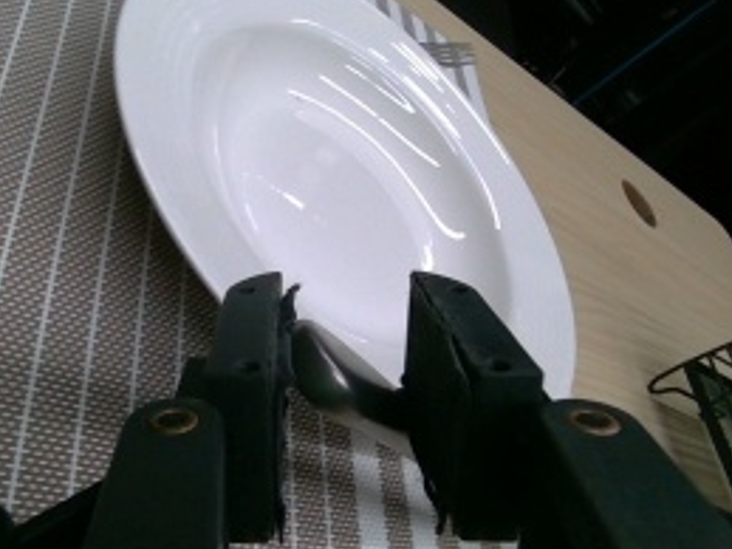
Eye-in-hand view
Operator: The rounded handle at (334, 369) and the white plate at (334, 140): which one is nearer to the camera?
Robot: The rounded handle
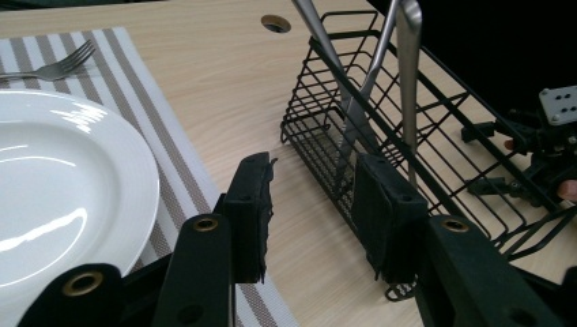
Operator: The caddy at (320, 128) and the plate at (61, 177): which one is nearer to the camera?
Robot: The plate
